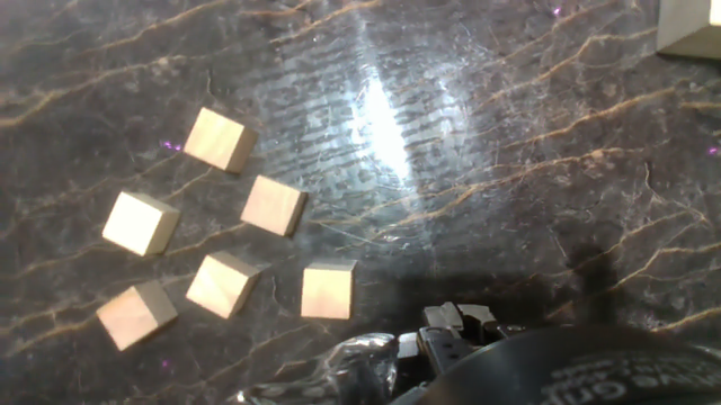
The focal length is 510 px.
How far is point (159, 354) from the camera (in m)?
0.353
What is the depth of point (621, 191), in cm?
33.4
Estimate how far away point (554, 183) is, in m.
0.337
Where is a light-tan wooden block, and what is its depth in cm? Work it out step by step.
Location: (139, 311)
Edge pixels: (124, 293), (150, 333)
Size in the image = √((150 - 124)² + (333 - 293)²) = 48 px
True size ≈ 3.0 cm
Depth = focal length × true size / size in the image = 510 × 3.0 / 48 = 31.9 cm
